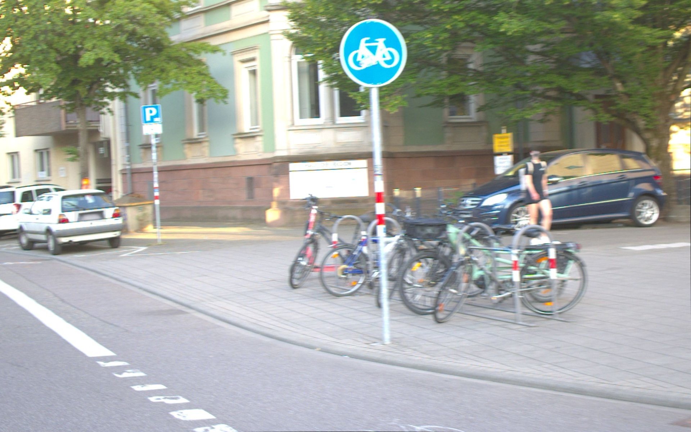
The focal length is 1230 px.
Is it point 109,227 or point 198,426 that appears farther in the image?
point 109,227

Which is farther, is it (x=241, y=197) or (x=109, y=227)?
(x=241, y=197)

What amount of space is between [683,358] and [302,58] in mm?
23102

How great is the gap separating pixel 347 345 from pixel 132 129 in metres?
32.4

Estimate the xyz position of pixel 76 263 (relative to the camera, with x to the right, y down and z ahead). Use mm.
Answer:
(-5546, 1077, 25639)

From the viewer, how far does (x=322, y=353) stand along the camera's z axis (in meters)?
11.5

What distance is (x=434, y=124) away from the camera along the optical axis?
33.5 metres

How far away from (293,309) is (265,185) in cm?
2086

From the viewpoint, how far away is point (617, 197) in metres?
24.0

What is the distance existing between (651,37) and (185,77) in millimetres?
14043

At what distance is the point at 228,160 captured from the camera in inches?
1464

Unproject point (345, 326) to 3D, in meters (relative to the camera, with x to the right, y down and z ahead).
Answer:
(0.02, 1.21, 13.05)

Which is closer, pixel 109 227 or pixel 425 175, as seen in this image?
pixel 109 227

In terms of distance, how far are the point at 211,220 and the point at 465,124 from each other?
28.8 feet

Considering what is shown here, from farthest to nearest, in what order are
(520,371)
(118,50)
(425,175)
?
(425,175), (118,50), (520,371)

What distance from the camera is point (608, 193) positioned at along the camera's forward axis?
2398cm

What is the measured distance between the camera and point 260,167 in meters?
35.4

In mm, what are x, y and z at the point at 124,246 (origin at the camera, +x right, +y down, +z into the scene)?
(-5154, 822, 29060)

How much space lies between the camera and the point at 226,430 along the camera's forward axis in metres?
7.98

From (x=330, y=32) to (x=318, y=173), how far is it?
258 inches

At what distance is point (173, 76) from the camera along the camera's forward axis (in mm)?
33997

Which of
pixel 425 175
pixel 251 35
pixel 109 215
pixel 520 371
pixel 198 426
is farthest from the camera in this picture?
pixel 251 35

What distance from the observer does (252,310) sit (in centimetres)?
1499
